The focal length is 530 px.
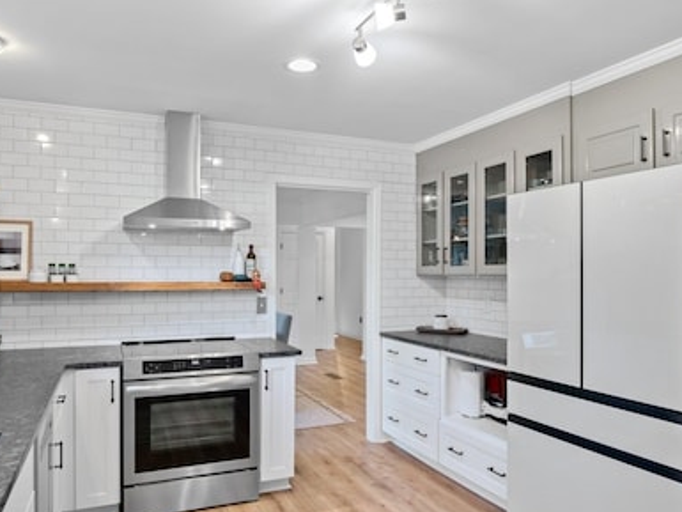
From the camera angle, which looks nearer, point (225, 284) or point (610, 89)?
point (610, 89)

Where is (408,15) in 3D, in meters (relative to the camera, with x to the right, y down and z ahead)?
(0.28, -1.00, 2.27)

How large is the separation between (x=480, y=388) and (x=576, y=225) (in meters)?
1.52

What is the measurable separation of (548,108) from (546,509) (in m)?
2.23

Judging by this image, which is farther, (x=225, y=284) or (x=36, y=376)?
(x=225, y=284)

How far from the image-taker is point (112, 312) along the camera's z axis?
138 inches

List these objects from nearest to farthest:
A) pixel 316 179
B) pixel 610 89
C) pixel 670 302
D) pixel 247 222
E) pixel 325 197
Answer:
pixel 670 302, pixel 610 89, pixel 247 222, pixel 316 179, pixel 325 197

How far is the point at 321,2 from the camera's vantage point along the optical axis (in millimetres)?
2153

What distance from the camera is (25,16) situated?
2.25m

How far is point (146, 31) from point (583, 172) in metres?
2.36

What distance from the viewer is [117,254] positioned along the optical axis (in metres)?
3.55

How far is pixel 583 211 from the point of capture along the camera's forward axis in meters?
2.41

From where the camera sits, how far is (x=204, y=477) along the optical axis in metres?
3.05

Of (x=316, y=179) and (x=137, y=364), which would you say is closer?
(x=137, y=364)

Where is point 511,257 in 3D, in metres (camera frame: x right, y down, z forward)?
(0.89, 0.01, 2.81)

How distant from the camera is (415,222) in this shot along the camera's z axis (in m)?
4.54

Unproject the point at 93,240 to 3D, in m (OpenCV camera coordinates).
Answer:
(-1.64, -0.10, 3.49)

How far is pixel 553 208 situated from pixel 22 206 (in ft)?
10.2

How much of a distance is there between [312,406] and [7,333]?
116 inches

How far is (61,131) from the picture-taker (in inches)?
135

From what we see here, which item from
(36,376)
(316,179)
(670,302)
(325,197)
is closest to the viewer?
(670,302)

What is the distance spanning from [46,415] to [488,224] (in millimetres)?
2865

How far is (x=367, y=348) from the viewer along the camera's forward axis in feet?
14.6
